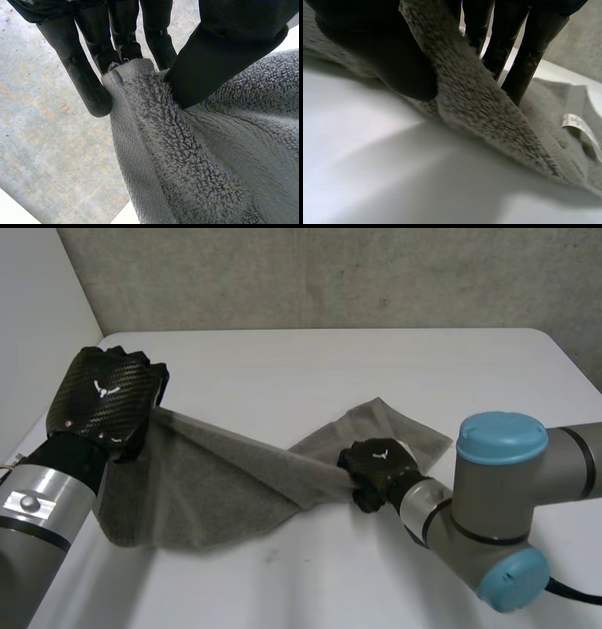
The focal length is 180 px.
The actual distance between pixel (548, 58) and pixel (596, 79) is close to 0.145 m.
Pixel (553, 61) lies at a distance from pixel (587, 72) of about 0.101 m.
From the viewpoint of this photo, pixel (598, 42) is 0.504 m away.
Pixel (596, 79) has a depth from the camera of 0.525 m.
